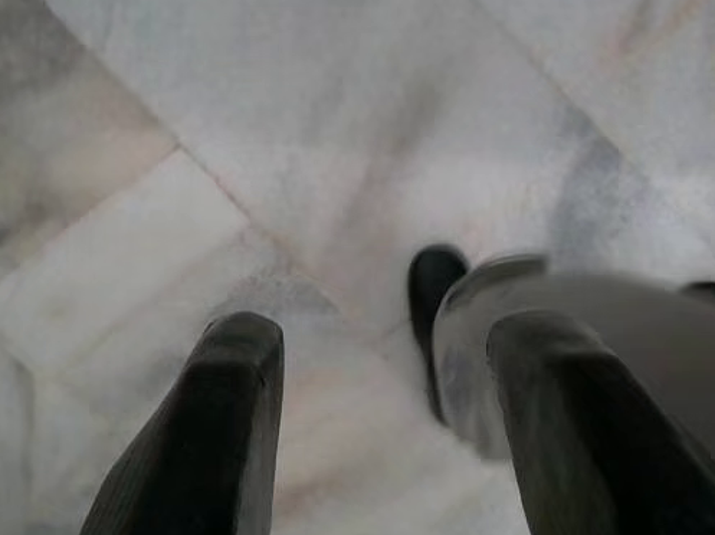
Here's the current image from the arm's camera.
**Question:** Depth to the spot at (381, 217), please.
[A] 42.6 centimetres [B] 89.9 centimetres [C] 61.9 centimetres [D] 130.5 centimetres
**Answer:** C

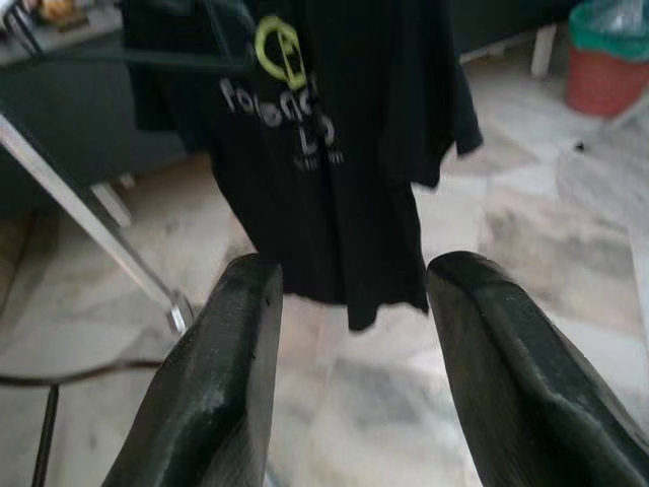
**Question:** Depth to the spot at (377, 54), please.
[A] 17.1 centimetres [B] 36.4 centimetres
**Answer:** B

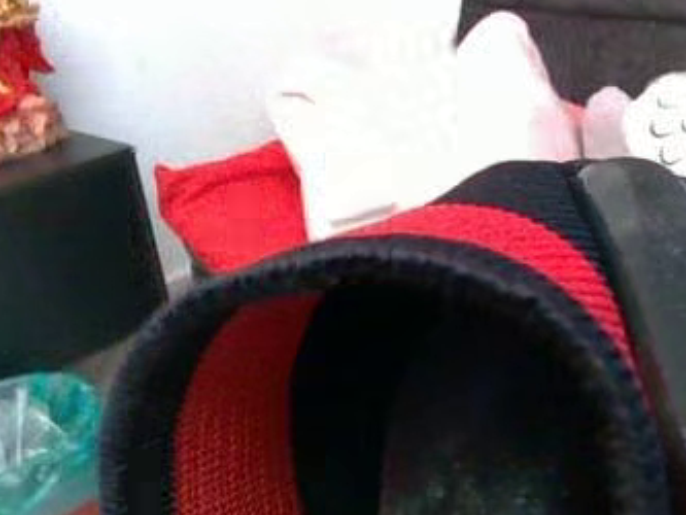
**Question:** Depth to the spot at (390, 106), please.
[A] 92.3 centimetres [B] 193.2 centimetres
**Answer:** A

